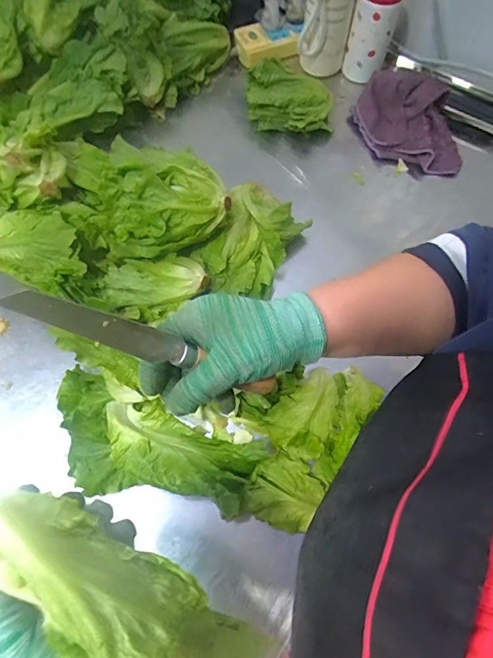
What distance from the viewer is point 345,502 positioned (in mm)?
285

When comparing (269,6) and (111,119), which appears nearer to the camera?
(111,119)

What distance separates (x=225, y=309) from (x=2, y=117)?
54.1 cm

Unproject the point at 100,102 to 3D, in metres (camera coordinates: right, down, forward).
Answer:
(-0.210, -0.327, 0.617)

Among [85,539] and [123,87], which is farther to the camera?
[123,87]

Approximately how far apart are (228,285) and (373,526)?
342mm

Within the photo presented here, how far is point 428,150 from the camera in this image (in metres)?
0.660

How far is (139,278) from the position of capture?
1.636 feet

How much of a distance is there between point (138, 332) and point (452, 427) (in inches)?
7.64

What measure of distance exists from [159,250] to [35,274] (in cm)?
17.2

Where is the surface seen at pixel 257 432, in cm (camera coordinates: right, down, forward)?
(1.3, 11.8, 48.9)

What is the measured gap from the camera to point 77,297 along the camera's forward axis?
21.71 inches

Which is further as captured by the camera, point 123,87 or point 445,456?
point 123,87

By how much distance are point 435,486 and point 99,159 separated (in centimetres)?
55.2

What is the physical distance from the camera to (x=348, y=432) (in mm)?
467

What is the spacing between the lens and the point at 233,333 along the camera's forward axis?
0.279m

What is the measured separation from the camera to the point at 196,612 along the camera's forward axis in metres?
0.228

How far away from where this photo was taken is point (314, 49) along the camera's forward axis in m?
0.730

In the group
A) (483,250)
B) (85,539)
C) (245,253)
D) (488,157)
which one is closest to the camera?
(85,539)

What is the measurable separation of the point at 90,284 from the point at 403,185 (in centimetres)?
48.4

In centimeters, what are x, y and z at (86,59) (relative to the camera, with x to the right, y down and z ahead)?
(-23.3, -39.2, 62.4)

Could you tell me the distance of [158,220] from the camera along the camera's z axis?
483 millimetres

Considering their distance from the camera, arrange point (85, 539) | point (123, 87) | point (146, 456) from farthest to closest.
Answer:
point (123, 87), point (146, 456), point (85, 539)
